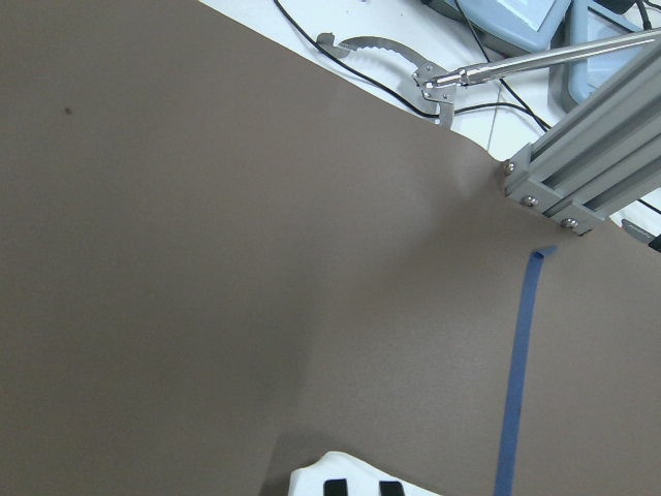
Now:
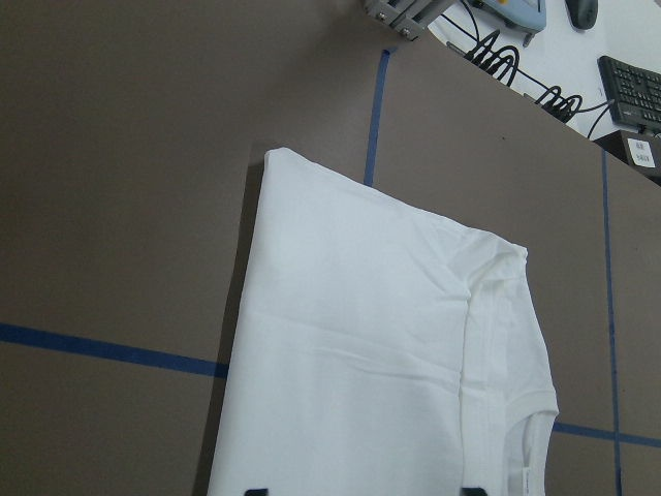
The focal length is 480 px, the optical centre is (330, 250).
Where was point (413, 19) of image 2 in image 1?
[585, 205]
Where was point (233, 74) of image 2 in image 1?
[267, 307]
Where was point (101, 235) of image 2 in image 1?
out of view
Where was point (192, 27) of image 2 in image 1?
[211, 231]
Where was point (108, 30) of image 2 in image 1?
[65, 242]
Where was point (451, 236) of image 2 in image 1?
out of view
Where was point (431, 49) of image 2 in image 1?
[612, 246]
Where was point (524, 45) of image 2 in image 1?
out of view
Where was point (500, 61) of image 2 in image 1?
out of view
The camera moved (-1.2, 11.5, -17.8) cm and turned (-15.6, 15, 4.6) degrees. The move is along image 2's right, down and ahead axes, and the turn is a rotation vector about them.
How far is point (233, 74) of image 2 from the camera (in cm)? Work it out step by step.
Match in image 1: (267, 307)
Lens distortion: small
Corrected for the turn = (267, 307) rotated by (15.6, -15, -4.6) degrees = (130, 185)
Disparity in y = 185 - 74 = 111 px
Pixels from centre = 185 - 250 = -65 px
Depth = (focal length * move down - pixels from centre * move ahead) / disparity = (480 * 11.5 - (-65) * (-17.8)) / 111 = (5520 - 1157) / 111 = 4363 / 111 = 39.3 cm
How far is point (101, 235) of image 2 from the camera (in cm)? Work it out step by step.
Match in image 1: out of view, so can't triangulate
Depth by eye ~ 31.6 cm
